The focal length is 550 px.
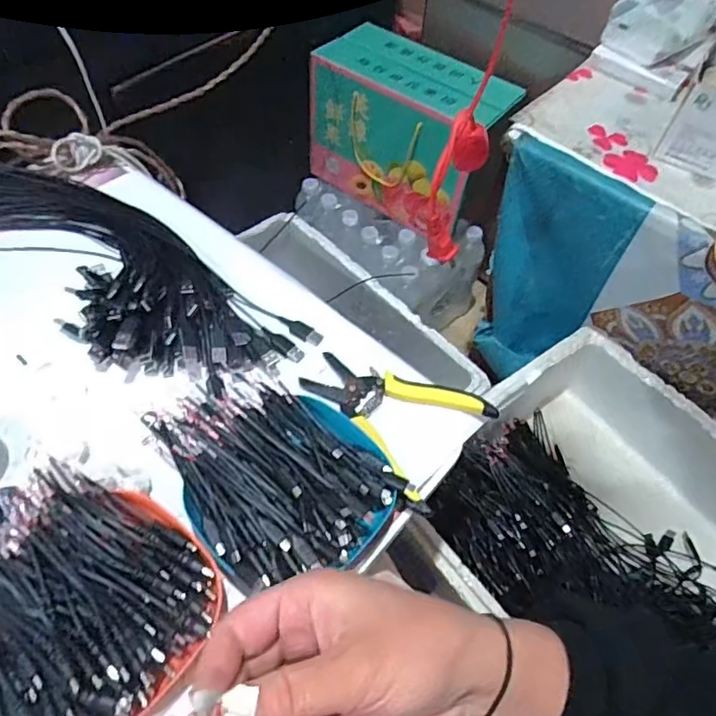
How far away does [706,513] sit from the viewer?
2.629ft

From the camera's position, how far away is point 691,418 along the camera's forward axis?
74.6 cm

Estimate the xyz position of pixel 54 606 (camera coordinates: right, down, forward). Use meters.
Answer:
(-0.185, 0.151, 0.333)

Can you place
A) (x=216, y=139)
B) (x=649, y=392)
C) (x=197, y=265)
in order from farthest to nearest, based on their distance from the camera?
1. (x=216, y=139)
2. (x=649, y=392)
3. (x=197, y=265)

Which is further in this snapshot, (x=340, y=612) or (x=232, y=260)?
(x=232, y=260)

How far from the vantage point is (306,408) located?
43.9 centimetres

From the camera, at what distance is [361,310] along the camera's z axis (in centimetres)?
97.7

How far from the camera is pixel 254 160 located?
1053 millimetres

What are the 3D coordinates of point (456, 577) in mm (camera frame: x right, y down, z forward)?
(113, 251, 626)

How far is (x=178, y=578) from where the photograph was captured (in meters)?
0.360

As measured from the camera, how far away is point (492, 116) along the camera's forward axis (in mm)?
829

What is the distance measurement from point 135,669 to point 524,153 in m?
0.656

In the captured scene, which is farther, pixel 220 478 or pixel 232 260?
pixel 232 260

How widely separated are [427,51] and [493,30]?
0.112 metres

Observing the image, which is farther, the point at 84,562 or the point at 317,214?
the point at 317,214

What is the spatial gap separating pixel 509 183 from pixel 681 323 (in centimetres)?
28.5

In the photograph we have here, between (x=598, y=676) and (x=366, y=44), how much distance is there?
96.2 centimetres

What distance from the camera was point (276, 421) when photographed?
424 millimetres

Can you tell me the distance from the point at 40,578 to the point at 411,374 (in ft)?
1.038

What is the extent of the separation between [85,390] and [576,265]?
62.5cm

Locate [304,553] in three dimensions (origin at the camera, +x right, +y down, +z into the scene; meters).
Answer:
(-0.036, 0.131, 0.367)

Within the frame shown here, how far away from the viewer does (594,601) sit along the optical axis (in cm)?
65.5

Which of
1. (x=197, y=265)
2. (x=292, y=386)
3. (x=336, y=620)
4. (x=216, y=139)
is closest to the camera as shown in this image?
(x=336, y=620)
